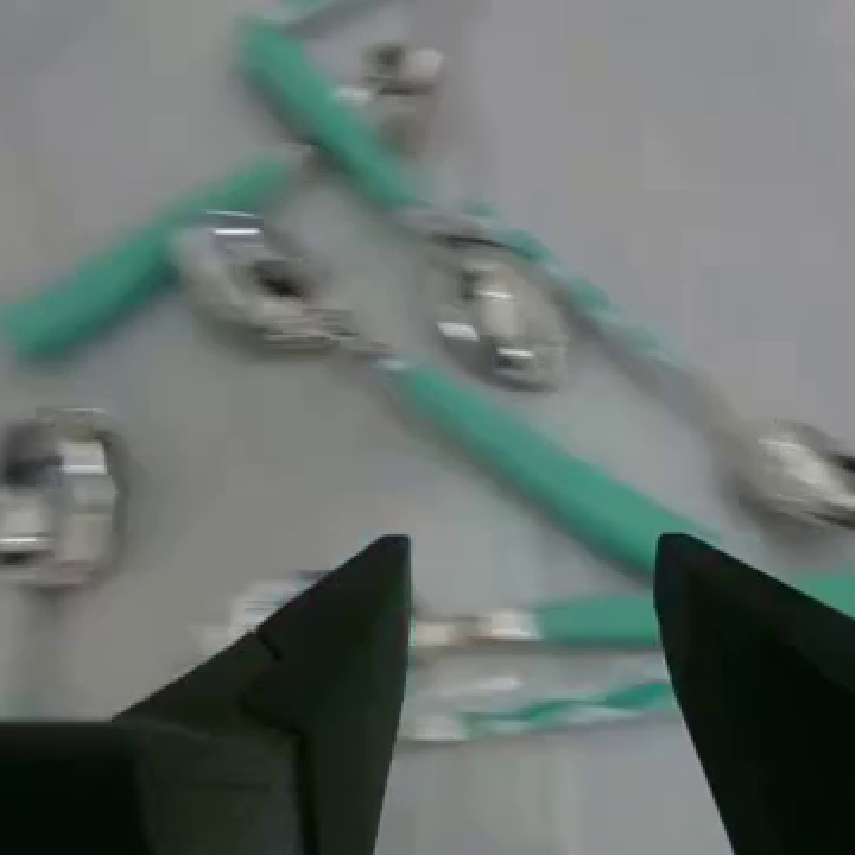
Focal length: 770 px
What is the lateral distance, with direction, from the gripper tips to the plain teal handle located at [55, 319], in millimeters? left by 136 millimeters
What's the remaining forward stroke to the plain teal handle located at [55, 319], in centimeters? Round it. about 14 centimeters
